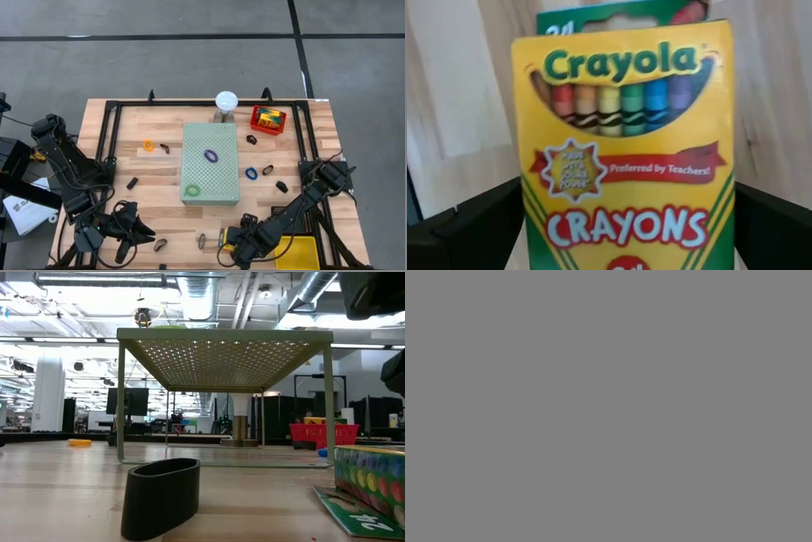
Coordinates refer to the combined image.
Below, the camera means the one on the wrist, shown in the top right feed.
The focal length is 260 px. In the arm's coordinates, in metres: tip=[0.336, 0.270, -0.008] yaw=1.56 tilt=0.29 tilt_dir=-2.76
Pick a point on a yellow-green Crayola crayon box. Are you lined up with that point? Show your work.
Yellow-green Crayola crayon box: at (626, 150)
Going straight down, the gripper lands at: (623, 186)
Gap right in the image ~ 0.002 m
Gap up in the image ~ 0.020 m
Image right, in the arm's axes = (cos(yaw), sin(yaw)) = (cos(1.56), sin(1.56)) = (0.011, 1.000)
Image up, in the arm's axes = (-sin(yaw), cos(yaw)) = (-1.000, 0.011)
Move = gap right * image right + gap up * image up = 0.002 * (0.011, 1.000) + 0.020 * (-1.000, 0.011) = (-0.020, 0.002) m
Target = tip + move = (0.336, 0.270) + (-0.020, 0.002) = (0.316, 0.272) m
Length of the move = sqrt((-0.020)**2 + 0.002**2) = 0.02010 m
Lined up (within 0.02 m)? 0.02010 >= 0.02, so no
